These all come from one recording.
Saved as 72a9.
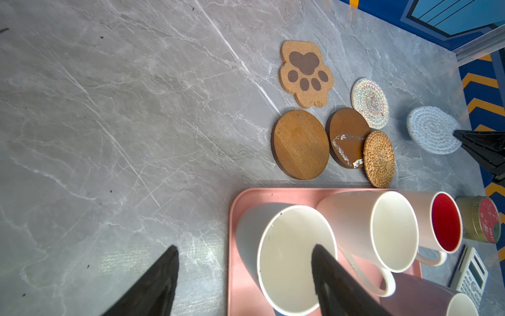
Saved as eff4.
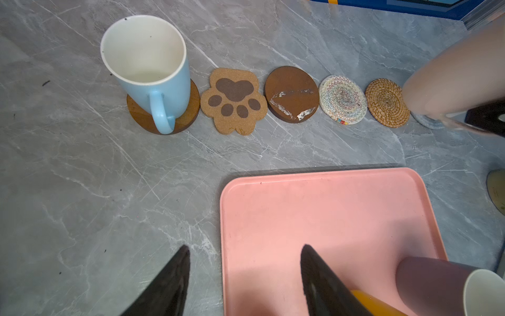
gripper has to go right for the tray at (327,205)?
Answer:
yes
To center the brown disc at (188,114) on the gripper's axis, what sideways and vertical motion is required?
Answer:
left 3.6 in; up 0.5 in
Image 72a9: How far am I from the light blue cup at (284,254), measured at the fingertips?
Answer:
5.7 in
